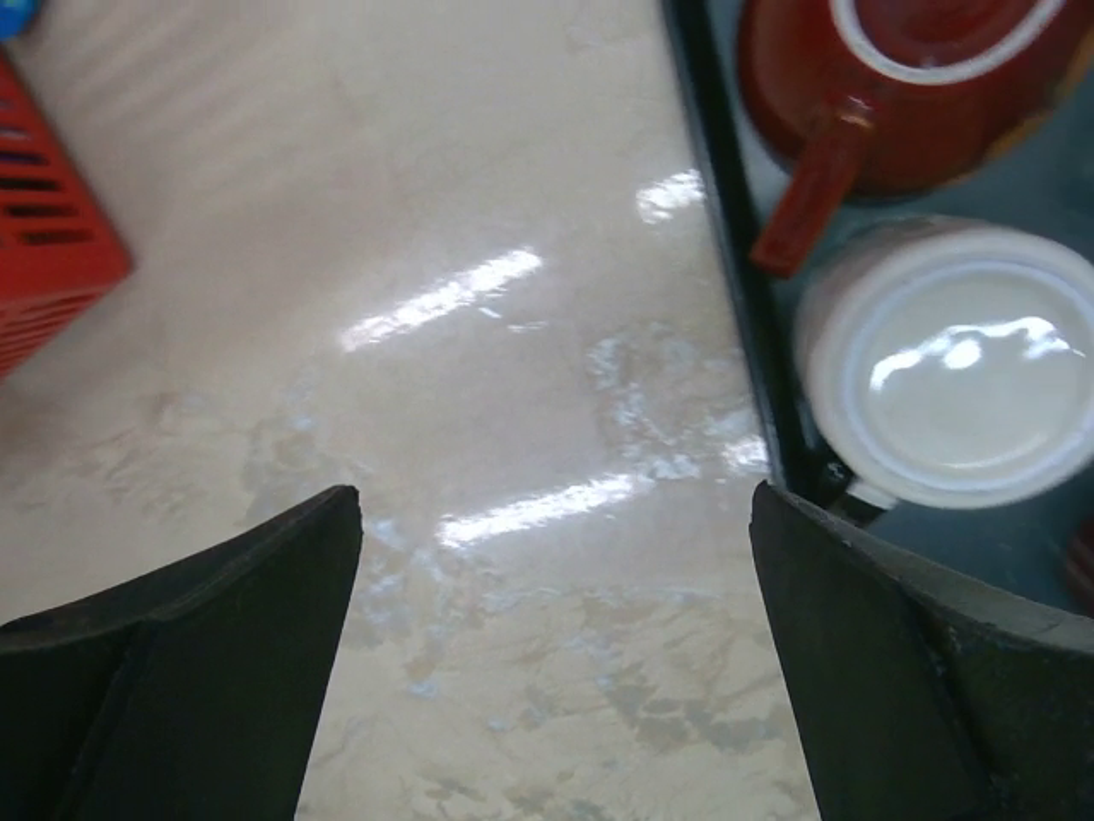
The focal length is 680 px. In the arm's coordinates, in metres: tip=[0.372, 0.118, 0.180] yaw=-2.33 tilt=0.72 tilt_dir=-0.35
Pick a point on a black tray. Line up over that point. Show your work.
Black tray: at (1035, 189)
Spot straight below the gripper: (677, 383)
Offset right in the image ≈ 0.127 m
Offset up in the image ≈ 0.079 m
Image right, in the arm's axes = (cos(yaw), sin(yaw)) = (cos(-2.33), sin(-2.33)) = (-0.688, -0.725)
Image up, in the arm's axes = (-sin(yaw), cos(yaw)) = (0.725, -0.688)
Move = offset right * image right + offset up * image up = 0.127 * (-0.688, -0.725) + 0.079 * (0.725, -0.688) = (-0.030, -0.146) m
New position = tip + move = (0.372, 0.118) + (-0.030, -0.146) = (0.342, -0.028) m
Distance to move = sqrt((-0.030)^2 + (-0.146)^2) = 0.149 m
Already lined up (within 0.02 m)? 0.149 >= 0.02, so no
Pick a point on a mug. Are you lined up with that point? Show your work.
Mug: at (891, 94)
Spot straight below the gripper: (677, 383)
Offset right in the image ≈ 0.068 m
Offset up in the image ≈ 0.097 m
Image right, in the arm's axes = (cos(yaw), sin(yaw)) = (cos(-2.33), sin(-2.33)) = (-0.688, -0.725)
Image up, in the arm's axes = (-sin(yaw), cos(yaw)) = (0.725, -0.688)
Move = offset right * image right + offset up * image up = 0.068 * (-0.688, -0.725) + 0.097 * (0.725, -0.688) = (0.024, -0.116) m
New position = tip + move = (0.372, 0.118) + (0.024, -0.116) = (0.396, 0.002) m
Distance to move = sqrt(0.024^2 + (-0.116)^2) = 0.118 m
Lined up (within 0.02 m)? 0.118 >= 0.02, so no
